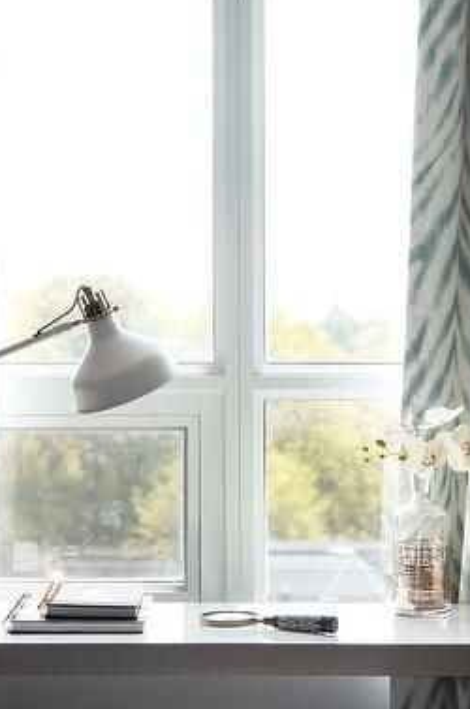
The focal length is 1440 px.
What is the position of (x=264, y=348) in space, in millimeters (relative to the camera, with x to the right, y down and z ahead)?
(57, -11, 2811)

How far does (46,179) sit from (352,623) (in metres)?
1.03

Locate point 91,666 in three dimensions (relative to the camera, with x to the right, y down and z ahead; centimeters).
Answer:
(-23, 50, 231)

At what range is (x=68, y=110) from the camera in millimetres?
2787

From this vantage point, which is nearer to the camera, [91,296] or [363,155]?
[91,296]

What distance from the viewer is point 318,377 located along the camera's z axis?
9.12ft

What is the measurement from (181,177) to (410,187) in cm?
46

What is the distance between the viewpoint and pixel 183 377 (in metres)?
2.79

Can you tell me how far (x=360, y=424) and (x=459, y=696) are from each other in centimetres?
54

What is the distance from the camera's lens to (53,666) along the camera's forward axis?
2.31 metres

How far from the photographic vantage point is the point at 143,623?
240 cm

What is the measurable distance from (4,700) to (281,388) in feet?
2.60

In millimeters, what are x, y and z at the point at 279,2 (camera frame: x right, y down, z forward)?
(87, -688, 2788)

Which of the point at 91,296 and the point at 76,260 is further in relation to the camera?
the point at 76,260

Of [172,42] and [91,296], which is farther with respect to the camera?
[172,42]

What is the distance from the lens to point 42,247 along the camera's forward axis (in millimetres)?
2793

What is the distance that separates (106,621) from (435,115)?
3.49 feet

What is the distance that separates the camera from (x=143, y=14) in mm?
2786

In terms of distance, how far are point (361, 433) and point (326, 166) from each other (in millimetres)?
524

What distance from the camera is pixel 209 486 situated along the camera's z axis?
2.79 meters

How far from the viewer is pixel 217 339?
9.19ft
